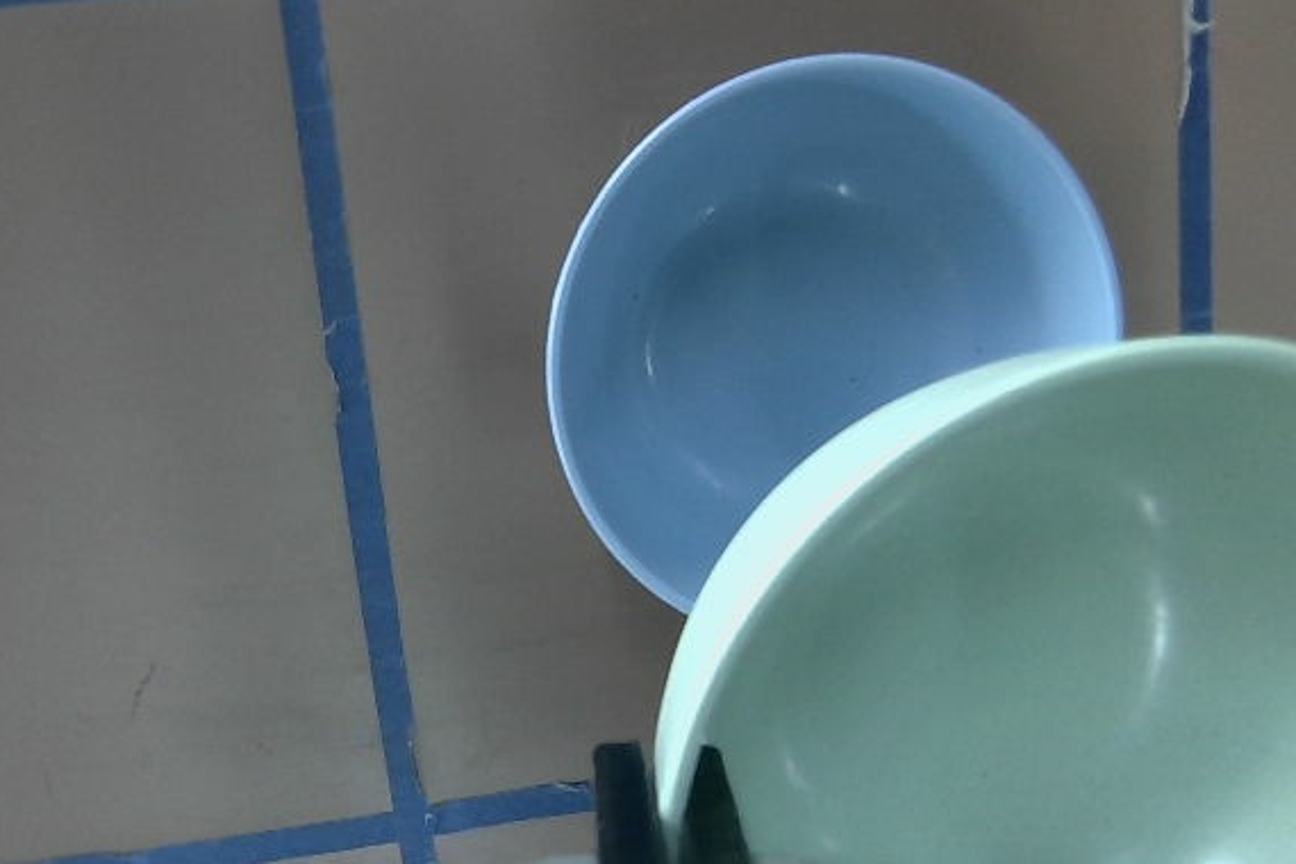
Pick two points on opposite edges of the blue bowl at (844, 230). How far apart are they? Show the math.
Real size ≈ 12.8 cm
Opposite edges: (555, 441), (1041, 133)
Apparent size = sqrt((1041 - 555)^2 + (441 - 133)^2) = 575 px
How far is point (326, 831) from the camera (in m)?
0.31
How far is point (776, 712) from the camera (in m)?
0.17
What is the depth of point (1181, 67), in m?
0.29
